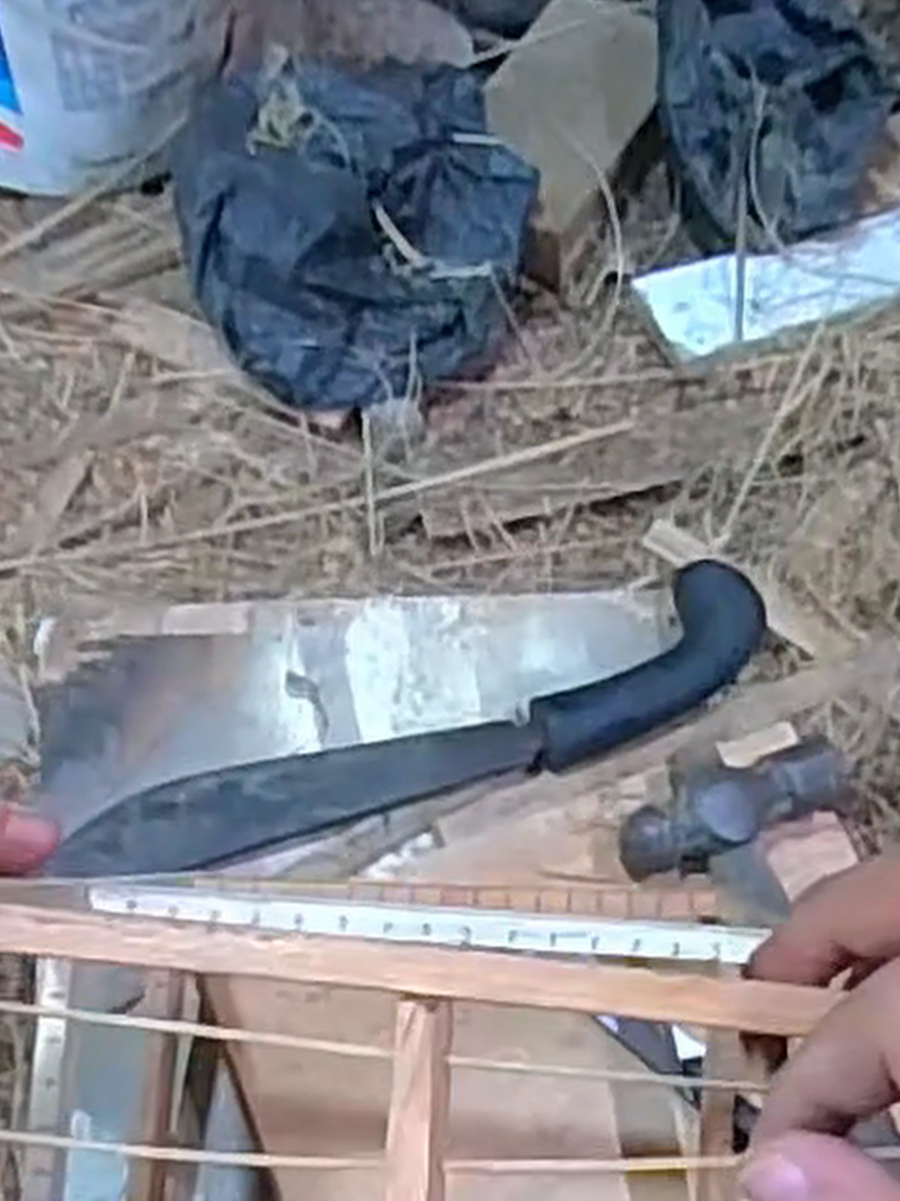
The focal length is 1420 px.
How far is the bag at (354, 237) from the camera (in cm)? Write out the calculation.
Opposite edges: (172, 190), (537, 190)
True span ≈ 24.4 cm
Span in the image = 537 - 172 = 365 px
Distance = focal length * true span / span in the image = 1420 * 24.4 / 365 = 94.9 cm
